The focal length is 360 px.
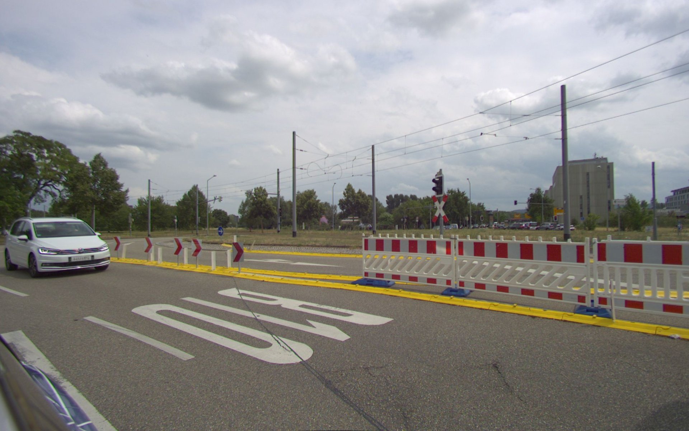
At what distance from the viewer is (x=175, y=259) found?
12.8 m

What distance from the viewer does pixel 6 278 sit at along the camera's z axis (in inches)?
360

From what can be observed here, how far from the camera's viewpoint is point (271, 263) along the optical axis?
10896mm

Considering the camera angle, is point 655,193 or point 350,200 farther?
point 350,200

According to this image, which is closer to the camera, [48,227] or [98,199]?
[48,227]

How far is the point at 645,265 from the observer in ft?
31.3

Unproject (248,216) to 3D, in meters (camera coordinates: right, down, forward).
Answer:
(-18.35, 0.39, 72.10)

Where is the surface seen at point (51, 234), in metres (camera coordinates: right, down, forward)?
(-8.39, 0.58, 10.44)

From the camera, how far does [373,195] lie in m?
35.0

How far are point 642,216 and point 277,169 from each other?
200 feet

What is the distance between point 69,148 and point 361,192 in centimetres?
5196

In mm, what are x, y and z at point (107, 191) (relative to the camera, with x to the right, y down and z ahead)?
(-32721, -3041, 50564)

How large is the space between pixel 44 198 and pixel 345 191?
169ft

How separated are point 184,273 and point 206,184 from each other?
5795 centimetres

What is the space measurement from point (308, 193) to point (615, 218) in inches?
2234

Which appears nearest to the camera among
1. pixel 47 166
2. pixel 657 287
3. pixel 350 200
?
pixel 657 287

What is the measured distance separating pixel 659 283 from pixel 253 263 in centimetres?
969

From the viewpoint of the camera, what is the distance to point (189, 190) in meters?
72.4

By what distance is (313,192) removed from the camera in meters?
76.9

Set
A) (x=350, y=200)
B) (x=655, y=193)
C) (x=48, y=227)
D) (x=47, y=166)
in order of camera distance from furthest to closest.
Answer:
(x=350, y=200) > (x=47, y=166) > (x=655, y=193) > (x=48, y=227)

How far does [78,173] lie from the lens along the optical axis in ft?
154

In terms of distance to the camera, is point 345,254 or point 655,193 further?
point 655,193

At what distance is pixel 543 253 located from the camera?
562 centimetres
